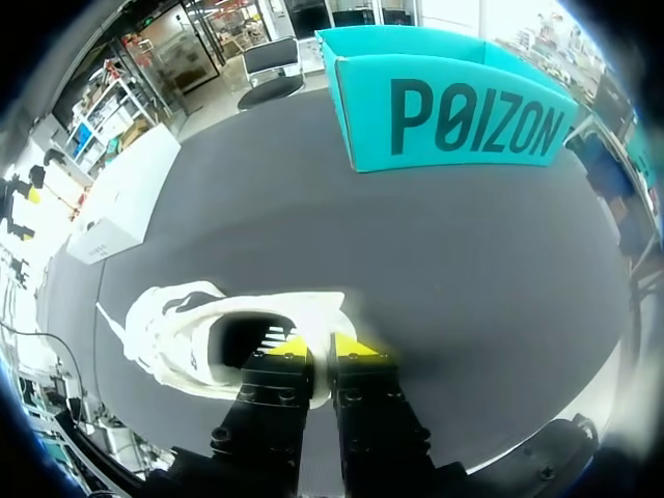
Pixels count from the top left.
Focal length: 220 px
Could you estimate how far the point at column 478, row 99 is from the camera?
0.155 m.

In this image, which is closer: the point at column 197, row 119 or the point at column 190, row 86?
The point at column 197, row 119.

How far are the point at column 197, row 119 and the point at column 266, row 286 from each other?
3.249 m.

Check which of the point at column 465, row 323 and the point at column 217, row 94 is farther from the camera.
The point at column 217, row 94.

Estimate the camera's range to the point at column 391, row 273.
0.217 m.

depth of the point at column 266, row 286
0.237 m.

